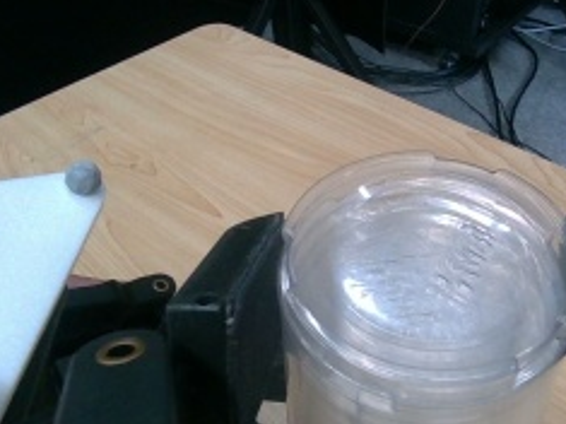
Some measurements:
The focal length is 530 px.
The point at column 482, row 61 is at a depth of 1.601 m.
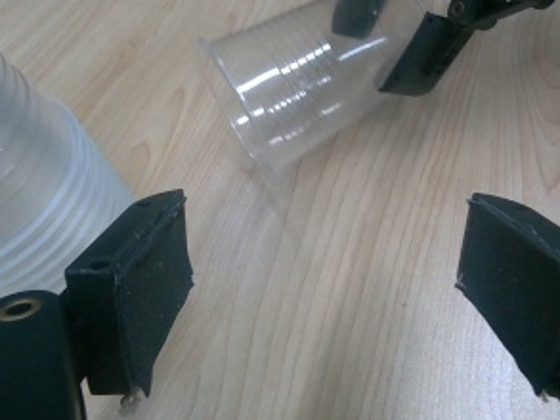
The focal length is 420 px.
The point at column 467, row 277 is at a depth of 0.097 m.
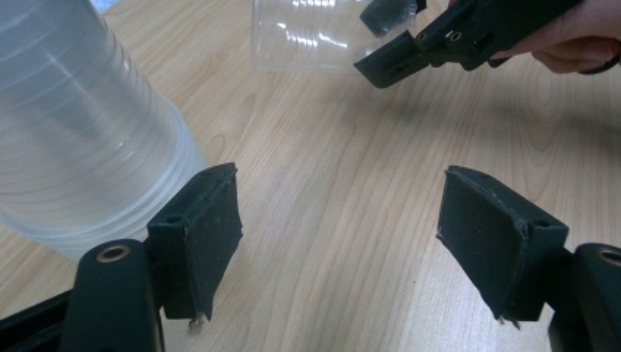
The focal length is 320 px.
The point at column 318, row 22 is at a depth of 0.201 m.
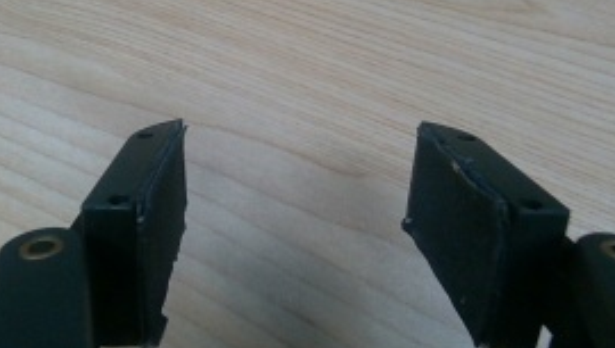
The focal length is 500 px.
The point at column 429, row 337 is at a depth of 0.124 m.
